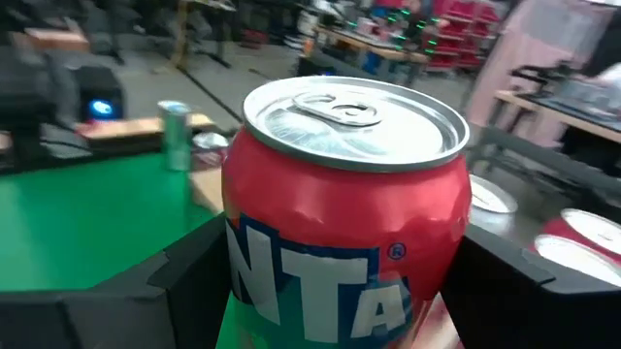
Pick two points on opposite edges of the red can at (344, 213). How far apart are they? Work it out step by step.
True size: about 5.7 cm
Edges: (225, 210), (467, 218)
Apparent size = sqrt((467 - 225)^2 + (218 - 210)^2) = 242 px
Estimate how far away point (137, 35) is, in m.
3.999
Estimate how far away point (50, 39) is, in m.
1.249
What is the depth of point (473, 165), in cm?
281.8
